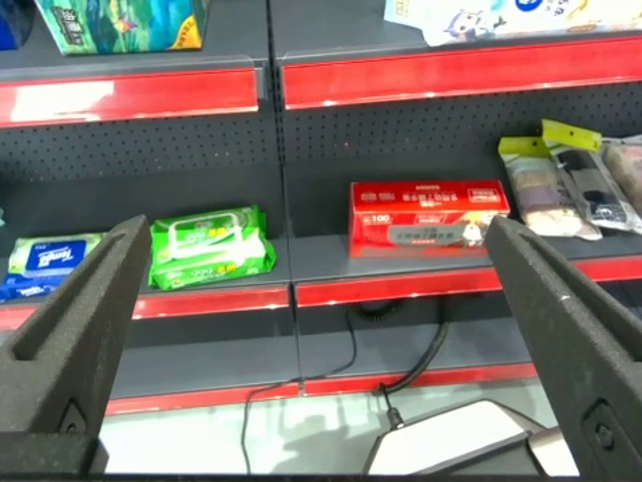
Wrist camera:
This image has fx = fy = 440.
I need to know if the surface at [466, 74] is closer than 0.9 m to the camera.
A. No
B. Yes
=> B
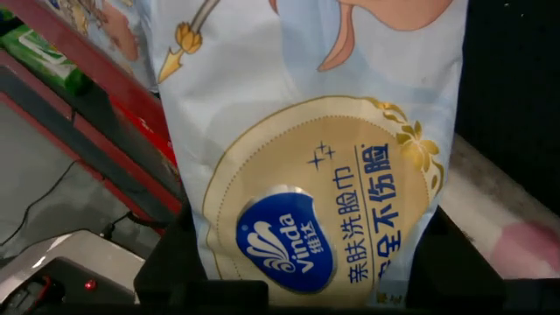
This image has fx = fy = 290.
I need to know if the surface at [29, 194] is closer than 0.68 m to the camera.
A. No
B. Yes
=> A
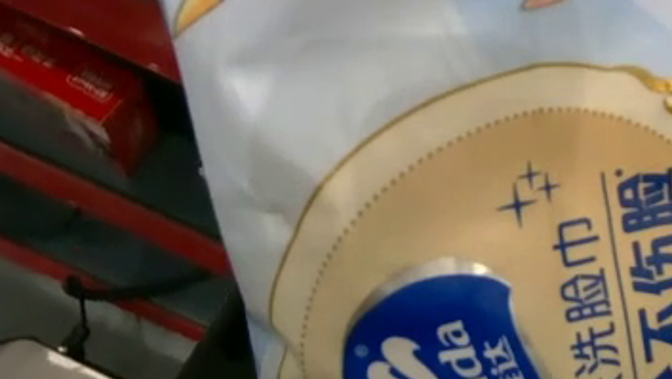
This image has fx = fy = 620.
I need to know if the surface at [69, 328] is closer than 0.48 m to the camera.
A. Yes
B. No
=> B
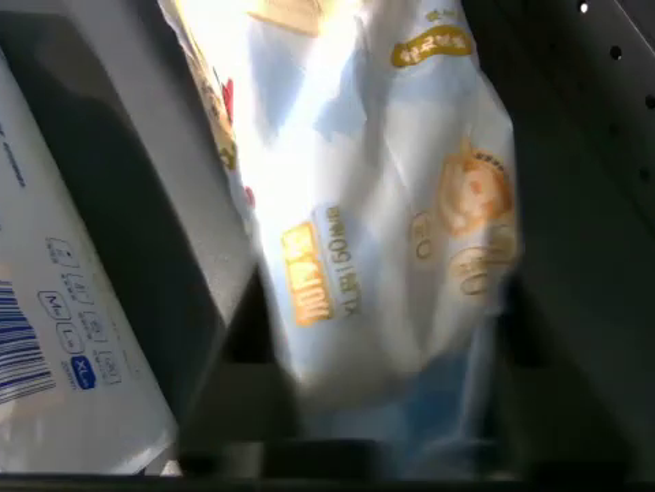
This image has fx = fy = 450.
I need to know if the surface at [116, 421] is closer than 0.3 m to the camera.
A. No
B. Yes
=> B
